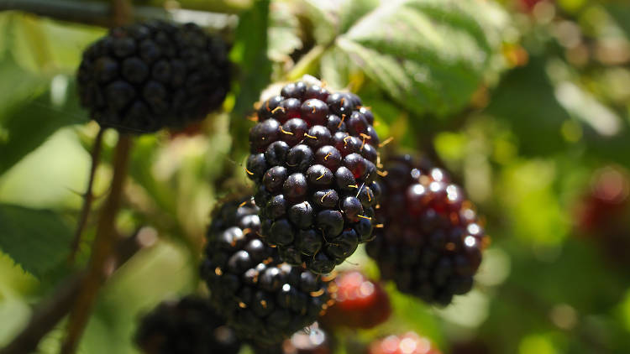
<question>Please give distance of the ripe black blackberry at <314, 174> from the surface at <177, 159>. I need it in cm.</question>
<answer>~8.1 cm</answer>
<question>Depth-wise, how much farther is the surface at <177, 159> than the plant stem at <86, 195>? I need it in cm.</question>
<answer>The surface at <177, 159> is farther by 4.6 cm.</answer>
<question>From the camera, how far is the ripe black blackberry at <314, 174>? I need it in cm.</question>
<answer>Around 12.5 cm.</answer>
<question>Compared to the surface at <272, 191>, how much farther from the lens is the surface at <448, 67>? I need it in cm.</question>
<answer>Close to 3.2 cm.</answer>
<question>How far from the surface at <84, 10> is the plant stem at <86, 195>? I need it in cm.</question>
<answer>About 3.3 cm.</answer>
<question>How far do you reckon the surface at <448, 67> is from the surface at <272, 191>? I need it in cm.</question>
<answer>The distance is about 4.7 cm.</answer>
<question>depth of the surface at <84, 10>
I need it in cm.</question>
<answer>That's 16.3 cm.</answer>
